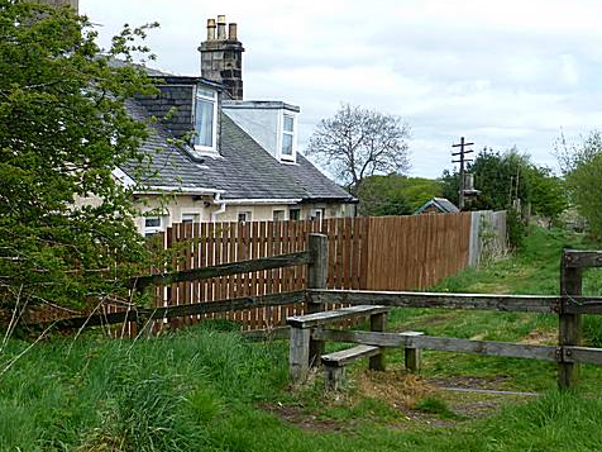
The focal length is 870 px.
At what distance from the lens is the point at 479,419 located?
735cm

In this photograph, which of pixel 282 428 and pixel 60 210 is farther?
pixel 60 210

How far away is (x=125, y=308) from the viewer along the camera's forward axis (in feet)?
34.7

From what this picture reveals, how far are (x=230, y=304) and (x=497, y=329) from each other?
4.09 metres

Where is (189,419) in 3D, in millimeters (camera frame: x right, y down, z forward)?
(-792, 1370, 6142)

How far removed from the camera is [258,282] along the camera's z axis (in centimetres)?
1377

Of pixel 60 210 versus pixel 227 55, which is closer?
pixel 60 210

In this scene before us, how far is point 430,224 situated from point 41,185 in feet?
43.1

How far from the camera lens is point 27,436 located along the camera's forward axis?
17.2 ft

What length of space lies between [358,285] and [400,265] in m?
2.45

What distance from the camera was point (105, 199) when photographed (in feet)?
30.6

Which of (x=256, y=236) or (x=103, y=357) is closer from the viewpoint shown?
(x=103, y=357)

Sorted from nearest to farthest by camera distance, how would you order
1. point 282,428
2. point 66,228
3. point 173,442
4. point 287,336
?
point 173,442, point 282,428, point 66,228, point 287,336

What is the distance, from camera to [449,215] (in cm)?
2316

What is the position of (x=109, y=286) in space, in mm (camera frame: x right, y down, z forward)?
(-2046, 648, 9270)

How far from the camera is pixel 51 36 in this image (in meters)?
8.71

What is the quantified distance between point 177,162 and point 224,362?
11.0 m

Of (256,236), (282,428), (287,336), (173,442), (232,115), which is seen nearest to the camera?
(173,442)

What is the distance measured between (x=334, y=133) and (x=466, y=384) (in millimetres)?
42002

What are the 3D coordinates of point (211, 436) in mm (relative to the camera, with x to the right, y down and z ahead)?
(-641, 1511, 6245)

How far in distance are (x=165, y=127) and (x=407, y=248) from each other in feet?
22.1

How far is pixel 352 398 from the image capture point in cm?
789

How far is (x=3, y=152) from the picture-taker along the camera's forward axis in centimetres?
868
